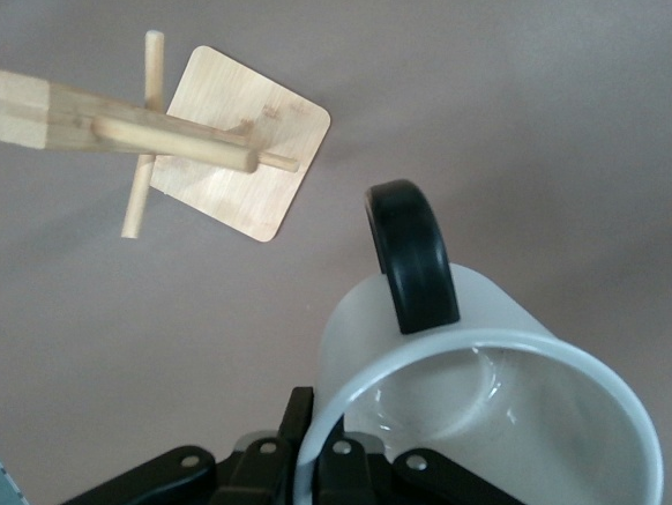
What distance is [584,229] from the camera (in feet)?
1.662

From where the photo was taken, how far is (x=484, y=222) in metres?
0.508

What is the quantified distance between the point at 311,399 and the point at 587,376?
8.5 centimetres

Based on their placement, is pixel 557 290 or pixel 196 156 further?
pixel 557 290

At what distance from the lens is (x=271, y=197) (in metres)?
0.497

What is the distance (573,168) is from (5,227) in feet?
2.142

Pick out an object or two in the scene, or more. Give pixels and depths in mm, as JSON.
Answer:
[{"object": "black handle", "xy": [416, 254], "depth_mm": 108}]

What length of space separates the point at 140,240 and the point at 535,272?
46.1 centimetres

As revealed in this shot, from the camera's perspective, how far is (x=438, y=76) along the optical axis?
48.0 cm

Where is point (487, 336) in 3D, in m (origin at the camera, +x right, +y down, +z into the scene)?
(0.038, 0.021, 0.110)

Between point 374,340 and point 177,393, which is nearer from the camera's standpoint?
point 374,340

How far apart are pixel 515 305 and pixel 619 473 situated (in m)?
0.060

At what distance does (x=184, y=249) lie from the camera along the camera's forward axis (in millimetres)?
522

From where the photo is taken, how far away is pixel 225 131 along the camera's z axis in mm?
470

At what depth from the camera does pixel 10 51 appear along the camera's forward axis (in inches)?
19.15

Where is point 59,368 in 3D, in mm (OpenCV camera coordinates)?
(-342, 143, 553)

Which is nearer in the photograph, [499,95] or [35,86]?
[35,86]

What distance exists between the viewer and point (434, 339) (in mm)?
110
